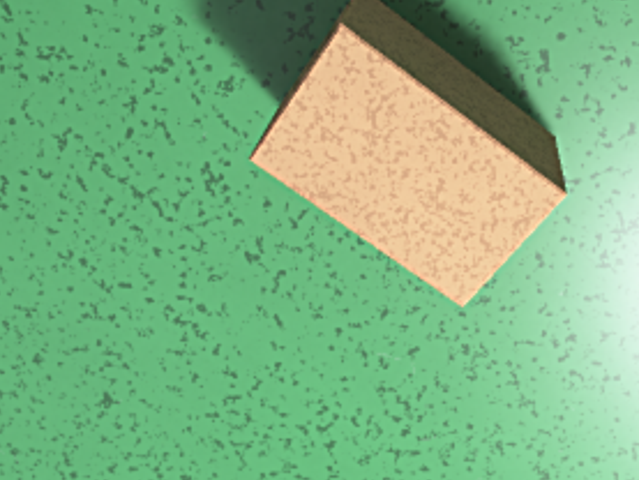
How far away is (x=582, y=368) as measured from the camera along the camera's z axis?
353 millimetres

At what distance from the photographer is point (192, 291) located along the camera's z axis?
36.4 centimetres

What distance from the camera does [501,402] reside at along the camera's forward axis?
366 mm

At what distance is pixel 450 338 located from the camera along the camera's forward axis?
0.36 m

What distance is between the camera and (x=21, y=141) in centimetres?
34.7

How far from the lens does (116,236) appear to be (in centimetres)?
35.9

